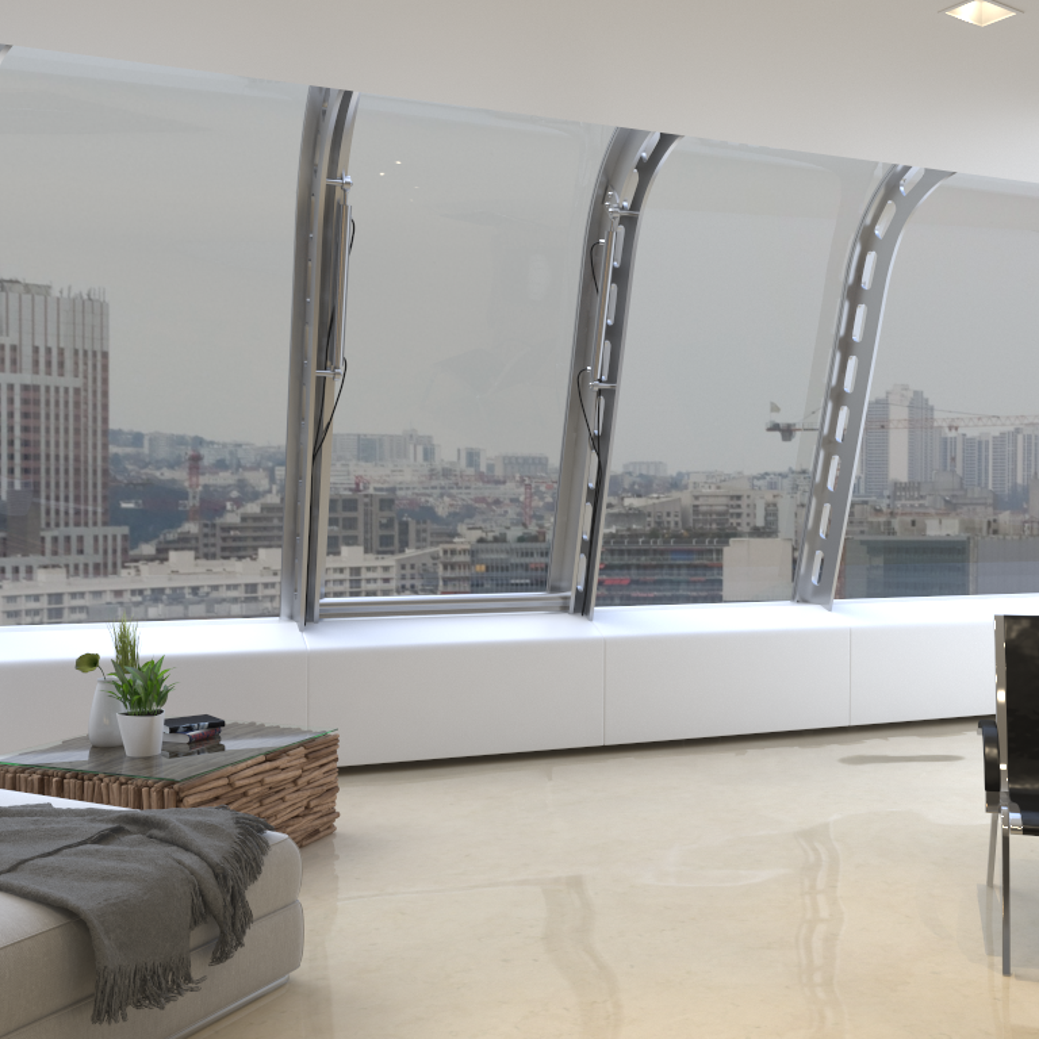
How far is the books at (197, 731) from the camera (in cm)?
468.8
